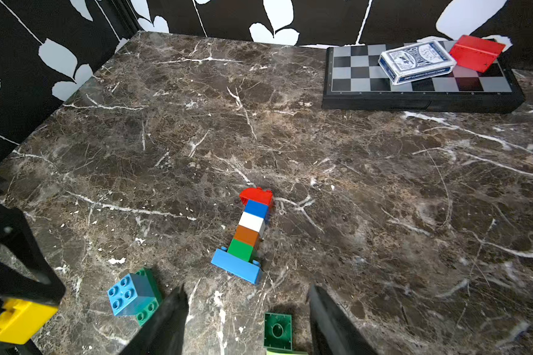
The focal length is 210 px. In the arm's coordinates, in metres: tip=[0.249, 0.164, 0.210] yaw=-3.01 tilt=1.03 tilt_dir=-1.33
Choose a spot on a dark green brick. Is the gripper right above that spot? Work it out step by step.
Dark green brick: at (277, 331)
Spot straight below the gripper: (275, 307)
Offset right in the image ≈ 0.003 m
Offset up in the image ≈ -0.023 m
Image right, in the arm's axes = (cos(yaw), sin(yaw)) = (cos(-3.01), sin(-3.01)) = (-0.991, -0.131)
Image up, in the arm's axes = (-sin(yaw), cos(yaw)) = (0.131, -0.991)
Move = offset right × image right + offset up × image up = 0.003 × (-0.991, -0.131) + (-0.023) × (0.131, -0.991) = (-0.006, 0.022) m
Target = tip + move = (0.249, 0.164) + (-0.006, 0.022) = (0.243, 0.186) m
Distance to move = √((-0.006)² + 0.022²) = 0.023 m
Lined up (within 0.02 m)? 0.023 ≥ 0.02, so no
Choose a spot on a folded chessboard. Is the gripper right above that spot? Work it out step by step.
Folded chessboard: at (354, 74)
Spot straight below the gripper: (275, 307)
Offset right in the image ≈ 0.178 m
Offset up in the image ≈ 0.355 m
Image right, in the arm's axes = (cos(yaw), sin(yaw)) = (cos(-3.01), sin(-3.01)) = (-0.991, -0.131)
Image up, in the arm's axes = (-sin(yaw), cos(yaw)) = (0.131, -0.991)
Move = offset right × image right + offset up × image up = 0.178 × (-0.991, -0.131) + 0.355 × (0.131, -0.991) = (-0.130, -0.375) m
Target = tip + move = (0.249, 0.164) + (-0.130, -0.375) = (0.119, -0.211) m
Distance to move = √((-0.130)² + (-0.375)²) = 0.397 m
Lined up (within 0.02 m)? 0.397 ≥ 0.02, so no
